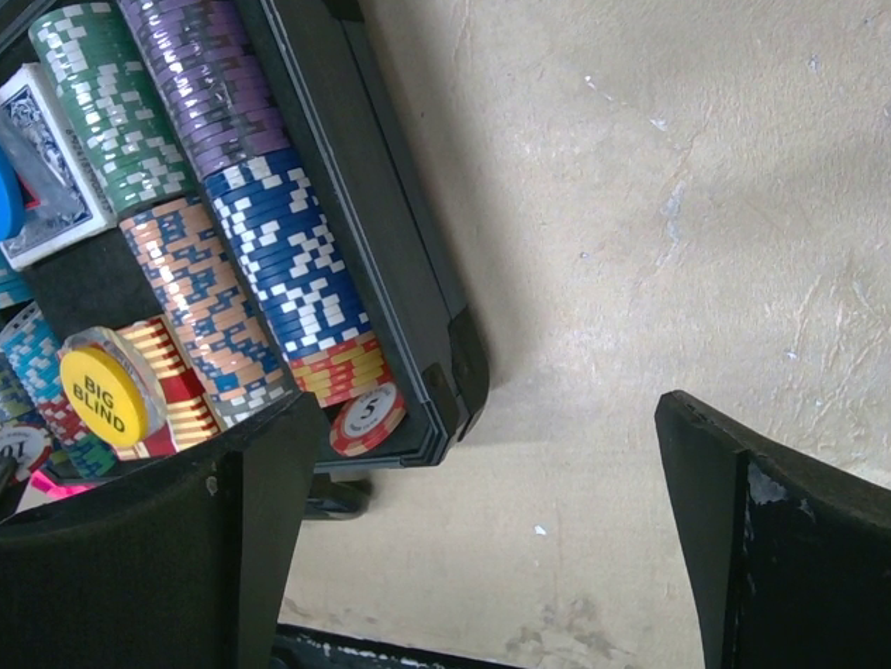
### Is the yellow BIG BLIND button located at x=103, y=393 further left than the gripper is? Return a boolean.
True

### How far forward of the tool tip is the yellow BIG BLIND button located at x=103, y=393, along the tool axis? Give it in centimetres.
6.8 centimetres ahead.

